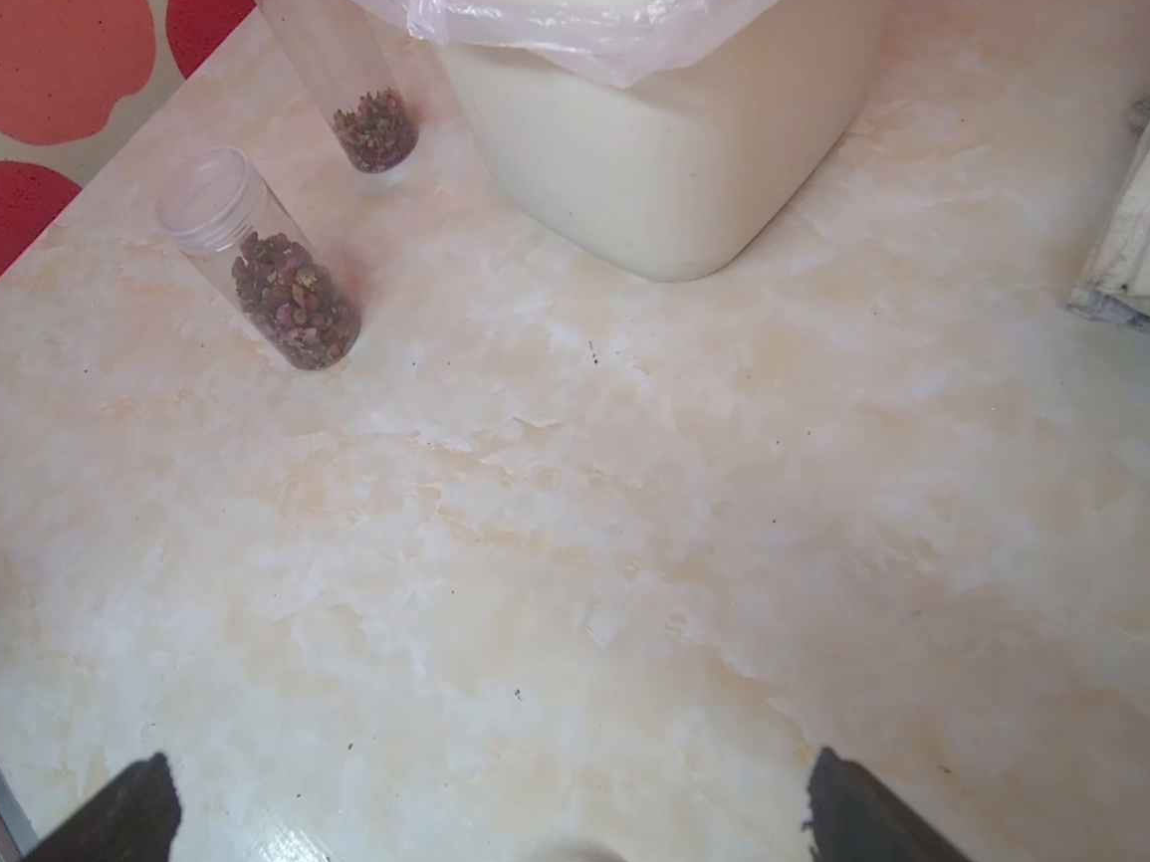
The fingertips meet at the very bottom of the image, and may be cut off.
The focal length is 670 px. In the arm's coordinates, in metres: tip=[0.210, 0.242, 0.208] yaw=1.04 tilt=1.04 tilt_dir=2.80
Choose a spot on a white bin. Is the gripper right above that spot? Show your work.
White bin: at (657, 171)
Going straight down, the gripper lands at: (648, 840)
Offset right in the picture ≈ 0.041 m
Offset up in the picture ≈ 0.230 m
Picture right, in the arm's axes = (cos(yaw), sin(yaw)) = (cos(1.04), sin(1.04)) = (0.506, 0.862)
Picture up, in the arm's axes = (-sin(yaw), cos(yaw)) = (-0.862, 0.506)
Move = offset right × picture right + offset up × picture up = 0.041 × (0.506, 0.862) + 0.230 × (-0.862, 0.506) = (-0.178, 0.152) m
Target = tip + move = (0.210, 0.242) + (-0.178, 0.152) = (0.032, 0.394) m
Length of the move = √((-0.178)² + 0.152²) = 0.234 m
Lined up (within 0.02 m)? 0.234 ≥ 0.02, so no
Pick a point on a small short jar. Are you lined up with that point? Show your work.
Small short jar: at (226, 221)
Going straight down, the gripper lands at: (648, 840)
Offset right in the picture ≈ -0.160 m
Offset up in the picture ≈ 0.239 m
Picture right, in the arm's axes = (cos(yaw), sin(yaw)) = (cos(1.04), sin(1.04)) = (0.506, 0.862)
Picture up, in the arm's axes = (-sin(yaw), cos(yaw)) = (-0.862, 0.506)
Move = offset right × picture right + offset up × picture up = -0.160 × (0.506, 0.862) + 0.239 × (-0.862, 0.506) = (-0.287, -0.017) m
Target = tip + move = (0.210, 0.242) + (-0.287, -0.017) = (-0.077, 0.225) m
Length of the move = √((-0.287)² + (-0.017)²) = 0.288 m
Lined up (within 0.02 m)? 0.288 ≥ 0.02, so no
